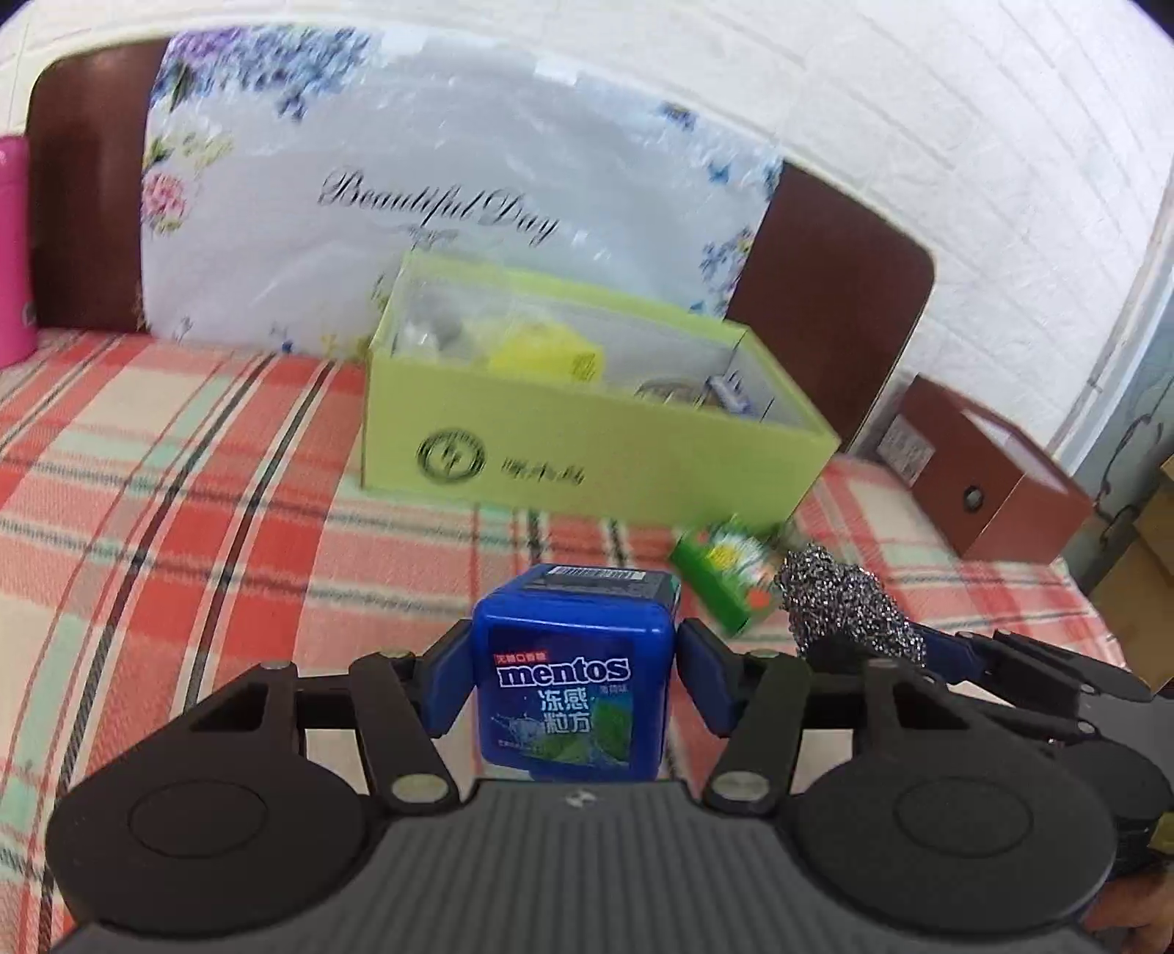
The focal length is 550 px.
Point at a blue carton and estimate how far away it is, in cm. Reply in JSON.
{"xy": [572, 647], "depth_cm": 12.1}
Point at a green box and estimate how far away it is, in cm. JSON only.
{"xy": [454, 432], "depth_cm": 26.6}
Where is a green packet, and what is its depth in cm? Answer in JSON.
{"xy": [723, 561], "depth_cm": 30.7}
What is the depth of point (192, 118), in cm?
24.0
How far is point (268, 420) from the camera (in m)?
0.30
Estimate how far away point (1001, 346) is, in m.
0.51
